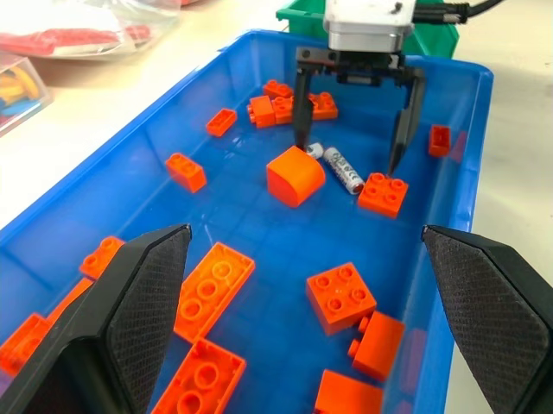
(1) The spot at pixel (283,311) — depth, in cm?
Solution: ~20.4 cm
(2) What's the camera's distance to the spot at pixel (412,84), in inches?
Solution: ~9.7 in
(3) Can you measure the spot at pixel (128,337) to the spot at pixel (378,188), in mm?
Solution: ~220 mm
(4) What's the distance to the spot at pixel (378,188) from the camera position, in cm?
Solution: ~25.3 cm
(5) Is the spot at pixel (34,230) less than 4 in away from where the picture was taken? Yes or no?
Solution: No
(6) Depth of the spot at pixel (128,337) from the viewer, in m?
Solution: ~0.063 m
